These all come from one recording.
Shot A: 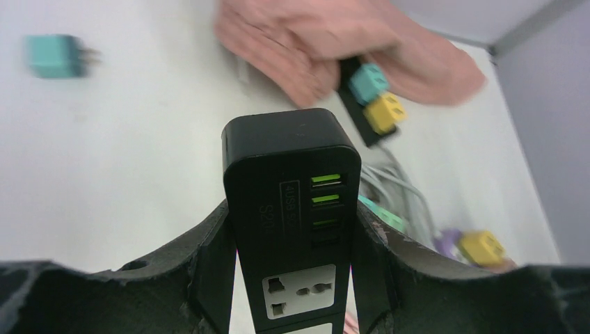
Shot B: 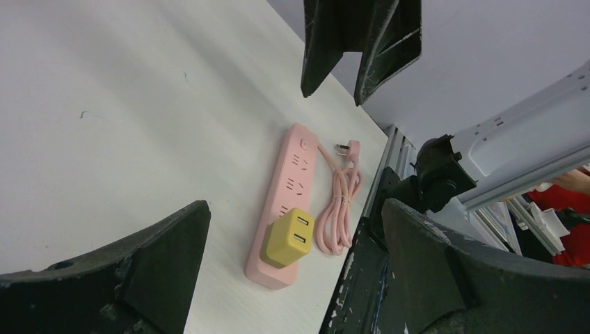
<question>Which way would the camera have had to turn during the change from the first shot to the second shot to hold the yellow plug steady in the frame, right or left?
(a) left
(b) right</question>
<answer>a</answer>
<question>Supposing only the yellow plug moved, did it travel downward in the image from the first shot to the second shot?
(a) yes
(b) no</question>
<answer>a</answer>
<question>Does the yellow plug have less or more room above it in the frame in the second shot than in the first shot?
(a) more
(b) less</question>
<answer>a</answer>
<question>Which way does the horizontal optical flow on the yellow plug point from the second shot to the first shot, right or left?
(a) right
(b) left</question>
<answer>a</answer>
